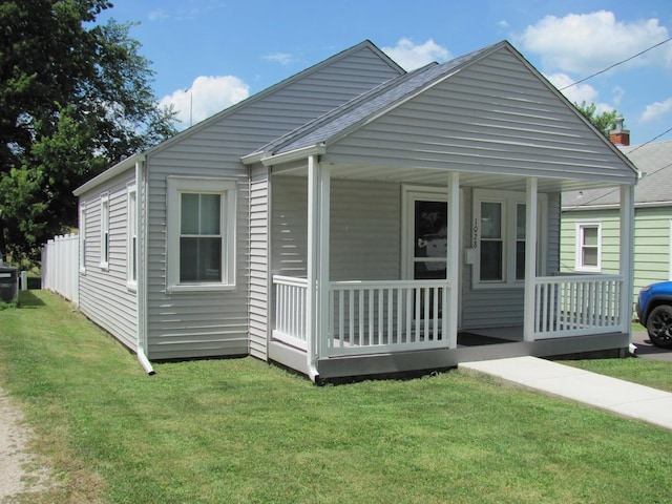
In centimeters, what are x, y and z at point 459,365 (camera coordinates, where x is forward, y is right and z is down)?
(870, 165, 153)

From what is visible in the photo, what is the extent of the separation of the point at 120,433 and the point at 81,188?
1019 cm

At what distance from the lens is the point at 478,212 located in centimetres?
1124

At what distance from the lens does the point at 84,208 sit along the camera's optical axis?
50.1ft

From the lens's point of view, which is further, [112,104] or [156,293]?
[112,104]

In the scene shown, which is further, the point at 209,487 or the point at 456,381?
the point at 456,381

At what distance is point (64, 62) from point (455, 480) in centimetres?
2731

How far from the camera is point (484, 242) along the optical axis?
37.6 feet

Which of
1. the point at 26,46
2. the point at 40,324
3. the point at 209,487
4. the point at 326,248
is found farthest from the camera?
the point at 26,46

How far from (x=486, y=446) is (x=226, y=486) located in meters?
2.29

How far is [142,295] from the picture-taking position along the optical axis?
9.30 metres

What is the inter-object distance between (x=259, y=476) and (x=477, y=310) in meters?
7.14

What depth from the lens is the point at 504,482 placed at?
480 centimetres

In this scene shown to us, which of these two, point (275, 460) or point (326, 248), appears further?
point (326, 248)

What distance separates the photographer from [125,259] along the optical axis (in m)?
10.7

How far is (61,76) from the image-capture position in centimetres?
2783

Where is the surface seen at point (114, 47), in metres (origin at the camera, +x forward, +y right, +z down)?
(30.39, -10.34, -9.56)

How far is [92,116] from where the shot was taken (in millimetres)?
27344

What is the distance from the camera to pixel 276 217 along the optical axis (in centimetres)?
934

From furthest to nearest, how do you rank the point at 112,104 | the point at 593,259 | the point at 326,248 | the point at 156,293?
the point at 112,104 → the point at 593,259 → the point at 156,293 → the point at 326,248

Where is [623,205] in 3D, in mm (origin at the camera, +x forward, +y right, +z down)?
(10234, 4526, -736)

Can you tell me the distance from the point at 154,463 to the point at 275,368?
3.99 meters

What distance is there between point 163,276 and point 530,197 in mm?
5420
